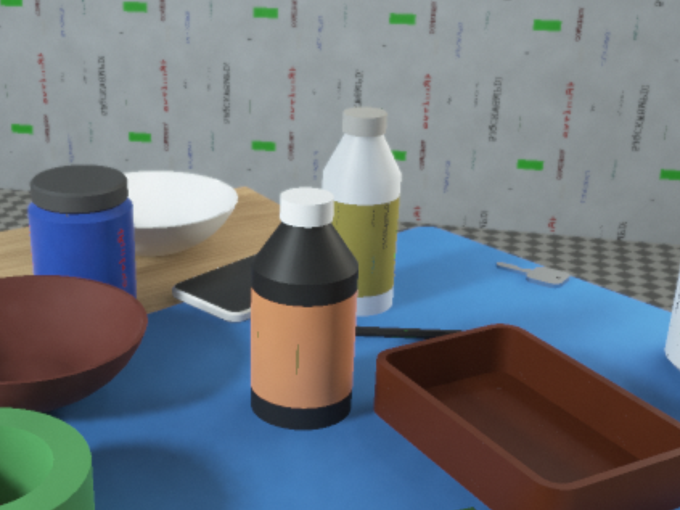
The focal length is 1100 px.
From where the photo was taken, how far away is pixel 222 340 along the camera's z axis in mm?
749

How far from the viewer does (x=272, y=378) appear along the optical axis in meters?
0.64

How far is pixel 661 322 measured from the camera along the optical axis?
805 millimetres

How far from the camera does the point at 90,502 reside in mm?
514

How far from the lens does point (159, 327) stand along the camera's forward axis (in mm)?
764

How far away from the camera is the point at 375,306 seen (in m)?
0.80
